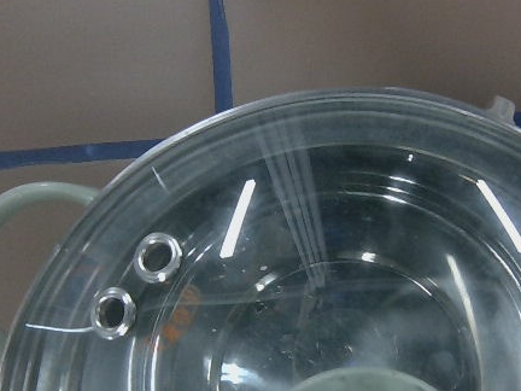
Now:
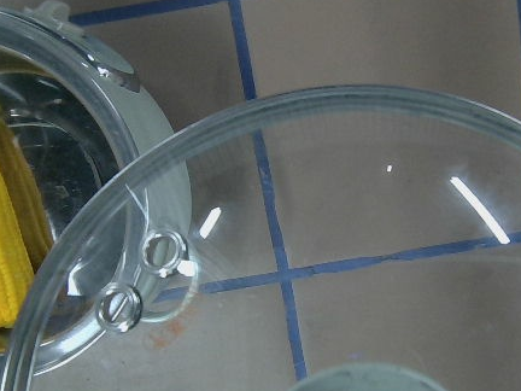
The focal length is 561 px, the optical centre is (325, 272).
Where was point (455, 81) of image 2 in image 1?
out of view
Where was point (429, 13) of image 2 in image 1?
out of view
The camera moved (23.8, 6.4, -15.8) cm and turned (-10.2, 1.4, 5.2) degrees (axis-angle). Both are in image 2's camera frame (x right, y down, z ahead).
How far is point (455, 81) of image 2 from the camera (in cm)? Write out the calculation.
Same point in image 1: out of view, so can't triangulate
Depth by eye ≈ 47.5 cm
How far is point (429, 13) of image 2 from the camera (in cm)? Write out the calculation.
Same point in image 1: out of view, so can't triangulate
Depth by eye ≈ 46.3 cm
